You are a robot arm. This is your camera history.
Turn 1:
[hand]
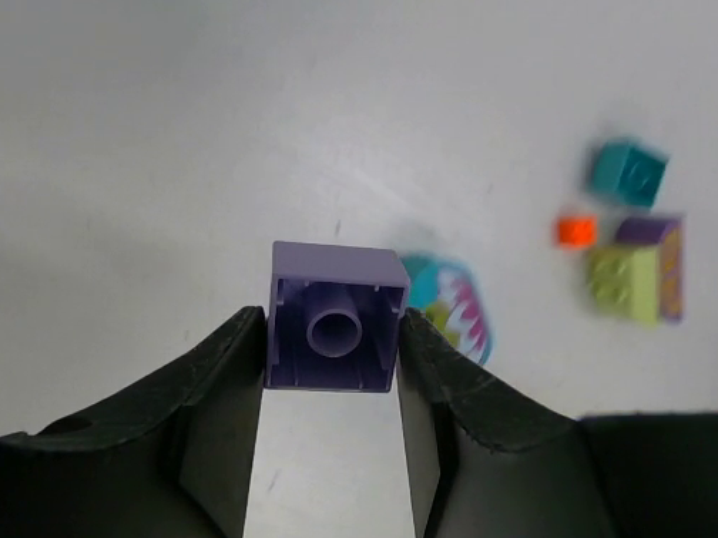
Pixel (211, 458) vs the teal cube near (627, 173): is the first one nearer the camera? Yes
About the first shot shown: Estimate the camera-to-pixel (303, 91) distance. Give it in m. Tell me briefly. About 0.261 m.
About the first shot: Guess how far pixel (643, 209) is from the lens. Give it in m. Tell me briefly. It's about 0.339 m away.
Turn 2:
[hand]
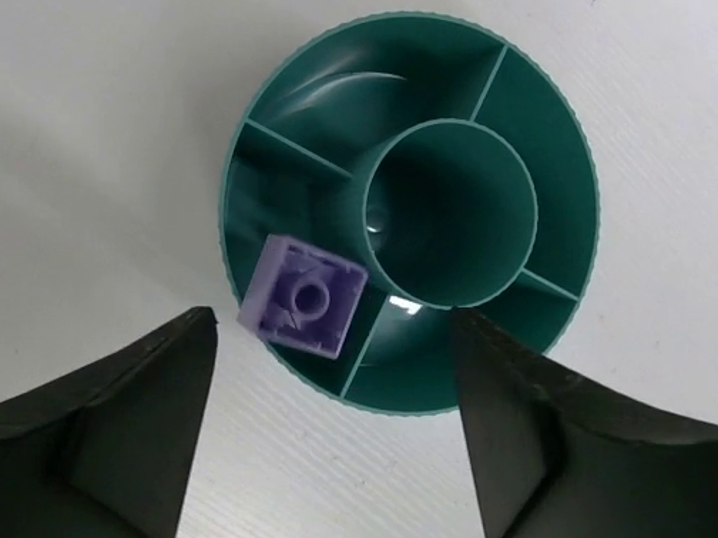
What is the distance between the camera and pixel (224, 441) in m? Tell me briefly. Maybe 0.285 m.
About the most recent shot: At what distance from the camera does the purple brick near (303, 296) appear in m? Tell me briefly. It's roughly 0.199 m from the lens.
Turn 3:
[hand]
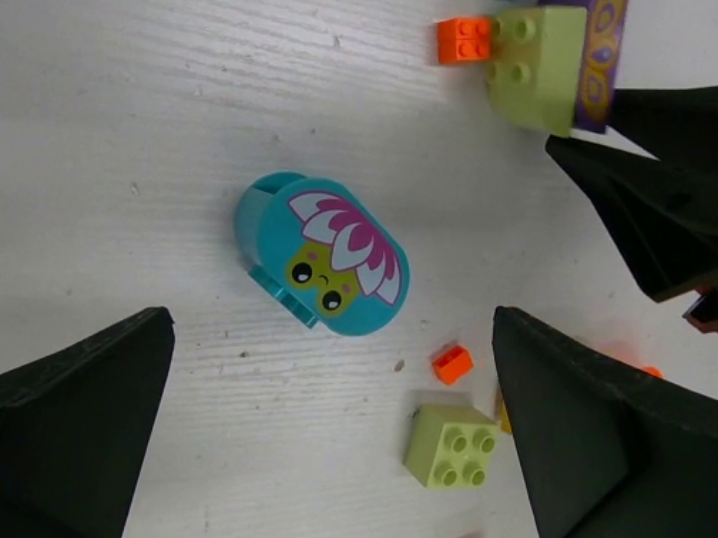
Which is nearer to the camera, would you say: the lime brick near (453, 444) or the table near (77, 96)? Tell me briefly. Going with the table.
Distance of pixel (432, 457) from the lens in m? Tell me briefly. About 0.245 m.
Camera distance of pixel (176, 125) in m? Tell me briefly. Somewhere near 0.186 m.
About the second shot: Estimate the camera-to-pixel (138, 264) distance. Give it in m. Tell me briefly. Approximately 0.268 m.
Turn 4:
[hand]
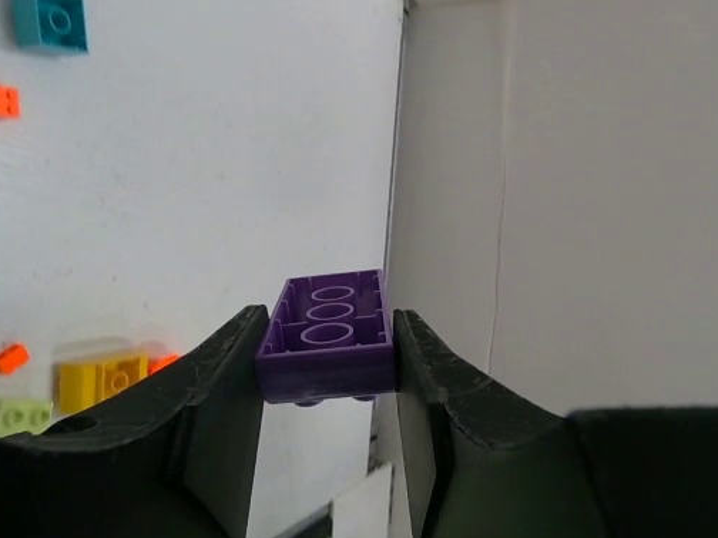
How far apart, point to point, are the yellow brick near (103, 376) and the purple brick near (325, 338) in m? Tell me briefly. I'd say 0.263 m.
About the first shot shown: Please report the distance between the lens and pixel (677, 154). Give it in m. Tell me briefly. About 0.347 m.
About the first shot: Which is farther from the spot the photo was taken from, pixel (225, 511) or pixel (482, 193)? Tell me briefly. It would be pixel (482, 193).
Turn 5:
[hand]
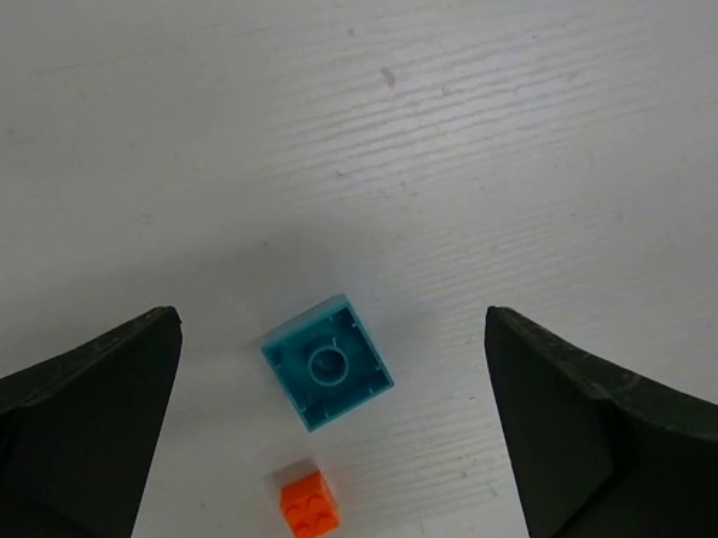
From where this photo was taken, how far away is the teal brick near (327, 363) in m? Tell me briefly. Maybe 0.180 m.
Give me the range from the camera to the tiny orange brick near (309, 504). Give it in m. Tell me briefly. The depth is 0.190 m.
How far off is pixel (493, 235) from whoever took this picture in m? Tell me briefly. Roughly 0.200 m.
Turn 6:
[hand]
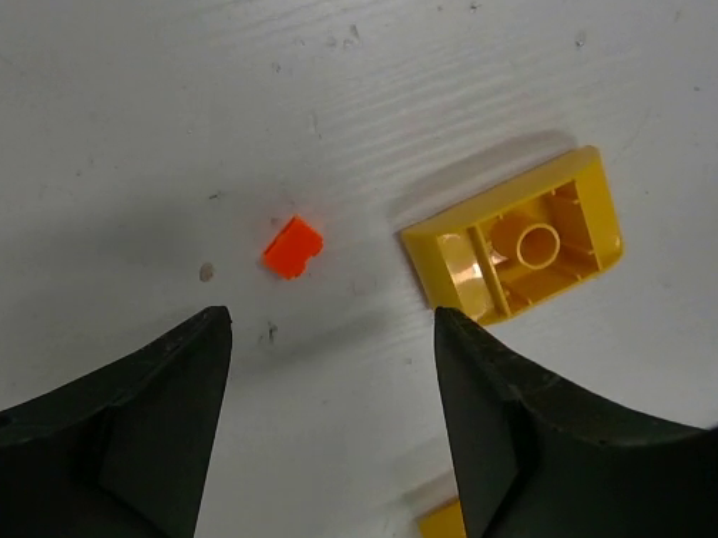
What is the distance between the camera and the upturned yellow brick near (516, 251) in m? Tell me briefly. Its depth is about 0.159 m.
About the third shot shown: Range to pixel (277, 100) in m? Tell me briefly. It's about 0.199 m away.
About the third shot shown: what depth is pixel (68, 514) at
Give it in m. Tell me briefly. Looks like 0.096 m.
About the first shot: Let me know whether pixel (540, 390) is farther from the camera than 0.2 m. Yes
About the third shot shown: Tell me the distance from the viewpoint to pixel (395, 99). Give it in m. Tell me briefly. Its depth is about 0.219 m.
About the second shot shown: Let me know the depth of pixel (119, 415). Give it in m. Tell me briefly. Pixel (119, 415) sits about 0.090 m away.
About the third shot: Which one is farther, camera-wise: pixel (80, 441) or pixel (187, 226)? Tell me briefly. Pixel (187, 226) sits farther back.
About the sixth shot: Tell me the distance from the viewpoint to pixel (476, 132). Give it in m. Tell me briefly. Maybe 0.167 m.
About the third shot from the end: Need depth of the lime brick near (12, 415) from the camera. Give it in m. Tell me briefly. 0.293 m from the camera.
